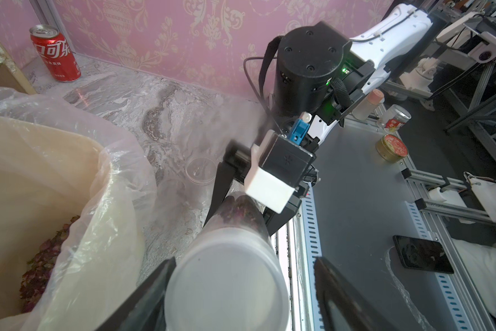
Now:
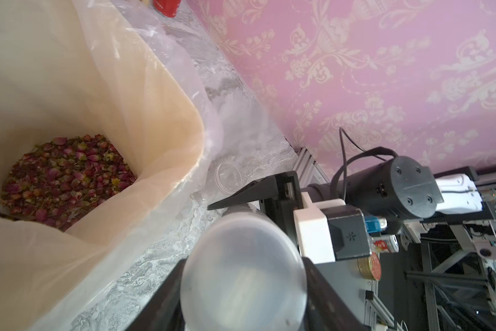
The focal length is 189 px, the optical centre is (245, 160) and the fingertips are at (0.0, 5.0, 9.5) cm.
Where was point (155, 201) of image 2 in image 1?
[78, 237]
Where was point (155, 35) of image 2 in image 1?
[9, 103]
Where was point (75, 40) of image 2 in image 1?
out of view
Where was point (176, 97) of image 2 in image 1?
[67, 140]
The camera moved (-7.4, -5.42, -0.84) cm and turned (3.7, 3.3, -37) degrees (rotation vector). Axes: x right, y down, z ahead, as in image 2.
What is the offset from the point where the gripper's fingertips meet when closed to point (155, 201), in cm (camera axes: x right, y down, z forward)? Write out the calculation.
Same point in image 1: (78, 237)
Lens distortion: small
Corrected for the turn = (78, 237) rotated by (-3.7, -3.3, 37) degrees = (38, 126)
Parallax in x = 38 − 155 = -117 px
Pixels from centre = 38 − 245 = -207 px
Depth = (focal length × move right − pixels from centre × move ahead) ÷ parallax = (189 × (-7.4) − (-207) × (-0.84)) ÷ (-117) = (-1398.6 − 173.88) ÷ (-117) = -1572.48 ÷ (-117) = 13.4 cm
Right of the camera ≈ -6.4 cm
Down from the camera ≈ 2.7 cm
From the fingertips = (right, down, depth) − fingertips = (-6.4, 2.7, 13.4) − (0.0, 5.0, 9.5) = (-6.4, -2.3, 3.9) cm
If I closed now, would that point be between the fingertips? no
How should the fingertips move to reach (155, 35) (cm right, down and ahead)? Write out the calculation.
Same point in image 1: (9, 103)
Lens distortion: small
Corrected for the turn = (9, 103) rotated by (-3.7, -3.3, 37) degrees = (73, -24)
Parallax in x = 73 − 155 = -82 px
Pixels from centre = 73 − 245 = -172 px
Depth = (focal length × move right − pixels from centre × move ahead) ÷ parallax = (189 × (-7.4) − (-172) × (-0.84)) ÷ (-82) = (-1398.6 − 144.48) ÷ (-82) = -1543.08 ÷ (-82) = 18.8 cm
Right of the camera ≈ -9.0 cm
Down from the camera ≈ -11.7 cm
From the fingertips = (right, down, depth) − fingertips = (-9.0, -11.7, 18.8) − (0.0, 5.0, 9.5) = (-9.0, -16.7, 9.3) cm
If I closed now, would that point be between the fingertips? no
